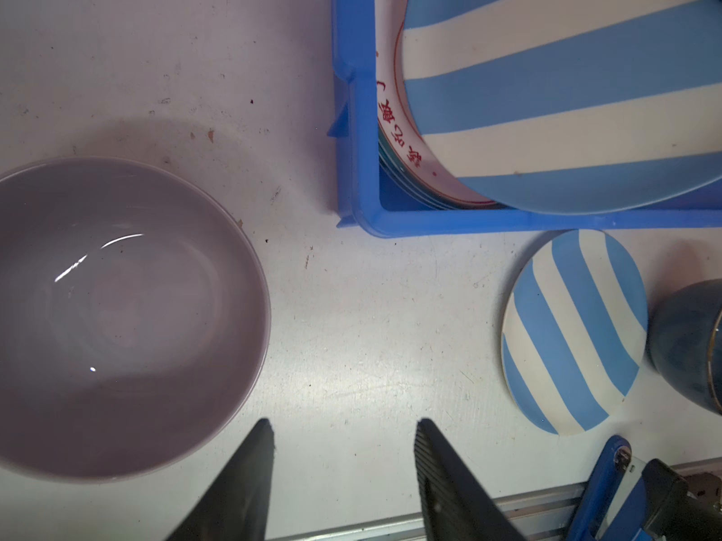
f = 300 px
| depth to the lavender bowl at (82,313) (centimetres) | 19.3 |
| camera-to-spot at pixel (96,57) distance (centimetres) | 18.7 |
| camera depth of the spot at pixel (507,145) (centimetres) | 19.2 |
